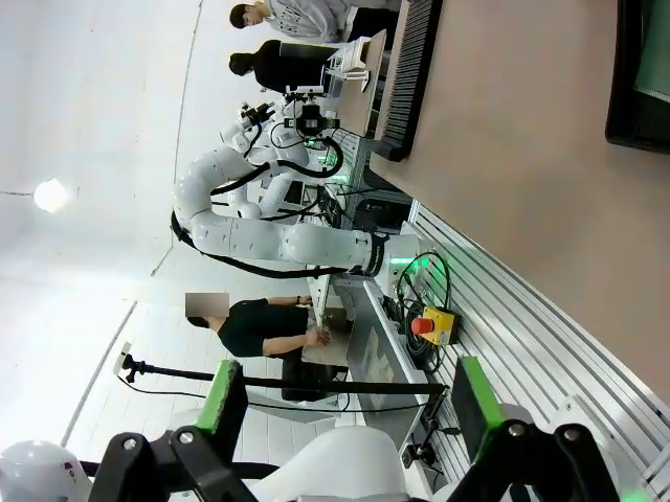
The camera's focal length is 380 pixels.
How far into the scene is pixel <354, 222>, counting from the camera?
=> About 7.2 ft
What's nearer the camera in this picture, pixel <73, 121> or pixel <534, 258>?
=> Pixel <534, 258>
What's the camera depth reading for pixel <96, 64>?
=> About 12.4 ft
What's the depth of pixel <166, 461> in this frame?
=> About 0.3 ft
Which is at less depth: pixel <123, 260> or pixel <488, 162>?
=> Pixel <488, 162>
